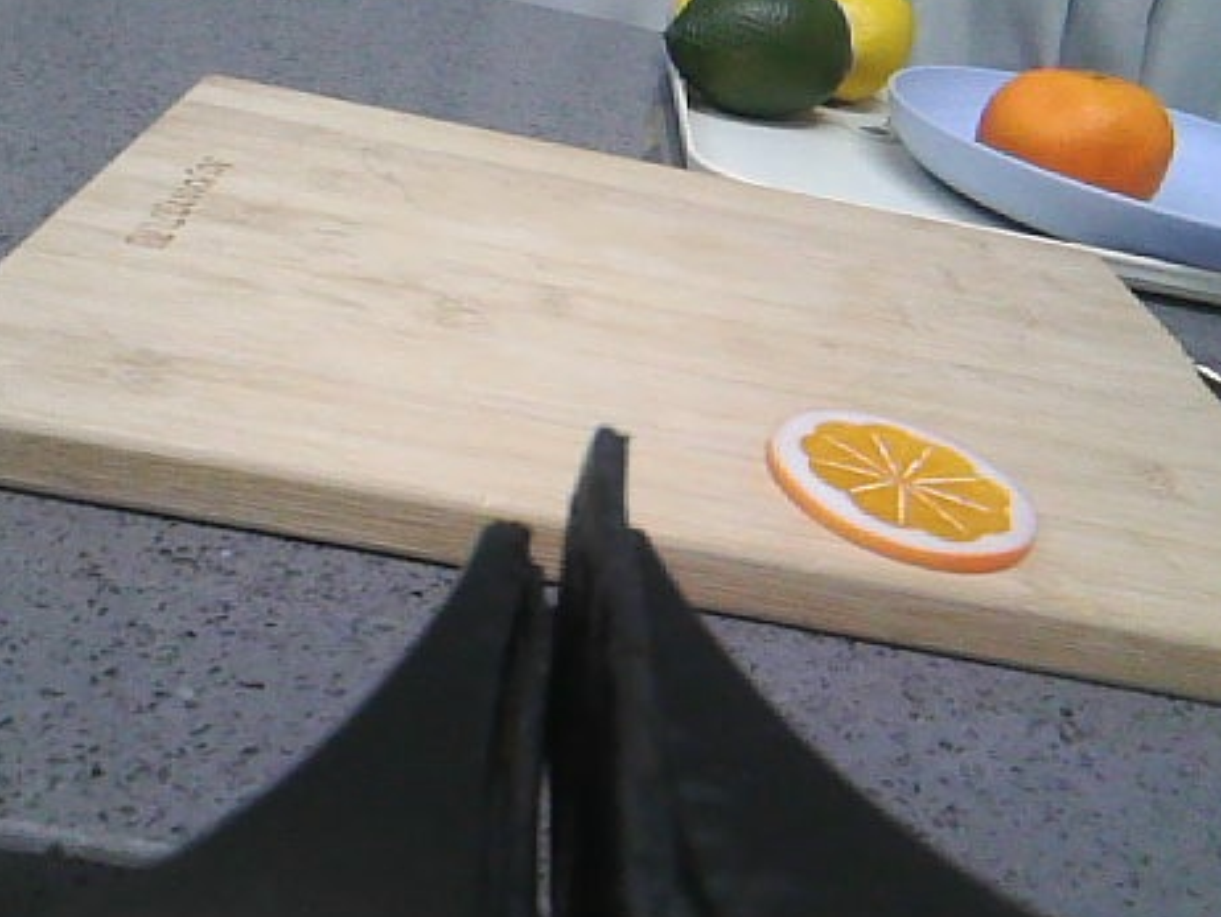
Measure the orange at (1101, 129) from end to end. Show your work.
Physical span ~ 7.3 cm
Edge pixels: (994, 94), (1172, 153)
Span in pixels = sqrt((1172 - 994)**2 + (153 - 94)**2) = 188 px
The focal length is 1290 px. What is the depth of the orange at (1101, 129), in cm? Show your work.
Distance = focal length * physical span / span in pixels = 1290 * 7.3 / 188 = 50.1 cm
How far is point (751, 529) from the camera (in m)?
0.26
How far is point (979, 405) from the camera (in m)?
0.34
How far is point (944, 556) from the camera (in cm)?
26.1
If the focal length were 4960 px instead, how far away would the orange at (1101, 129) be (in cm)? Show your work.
Distance = focal length * physical span / span in pixels = 4960 * 7.3 / 188 = 192.6 cm
